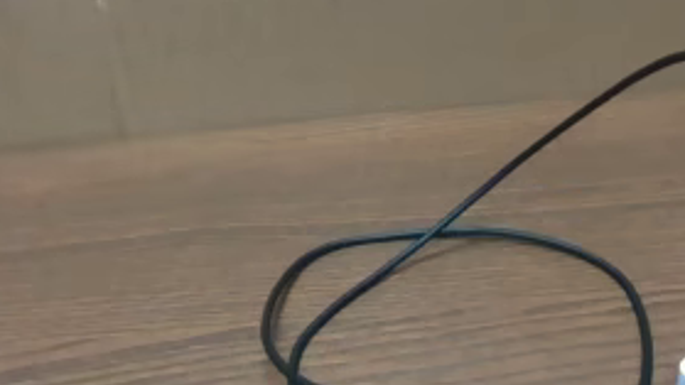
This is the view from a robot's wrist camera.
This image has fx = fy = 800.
- camera depth of the spot at <74, 150> (cm): 64
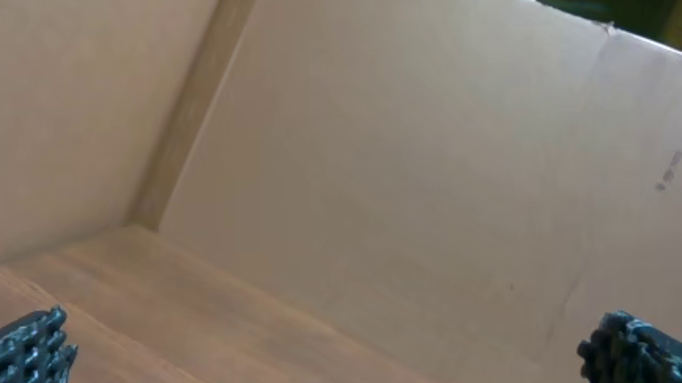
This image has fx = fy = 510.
- camera depth of the spot at <33, 137> (cm): 73
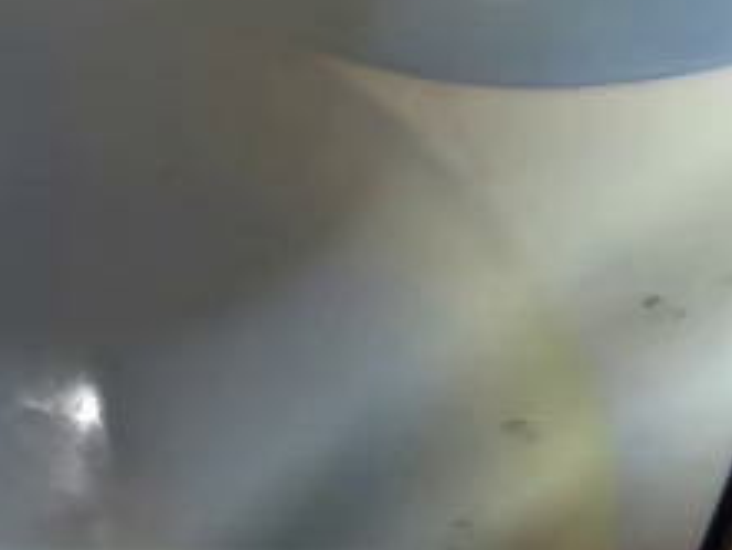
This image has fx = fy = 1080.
- camera depth of the spot at <687, 323> (cm): 7
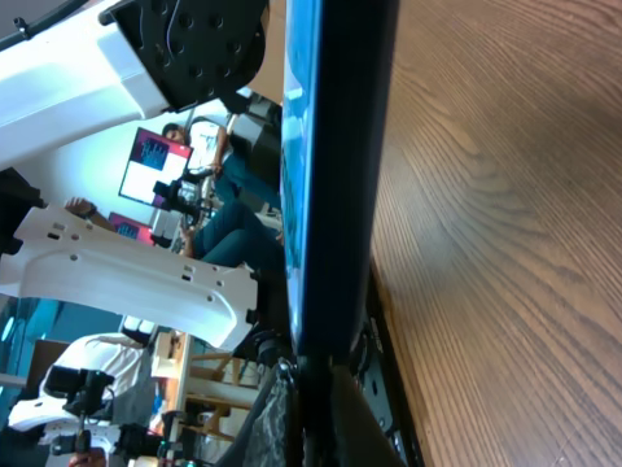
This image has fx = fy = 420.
- camera depth of the spot at <496, 315> (cm): 34
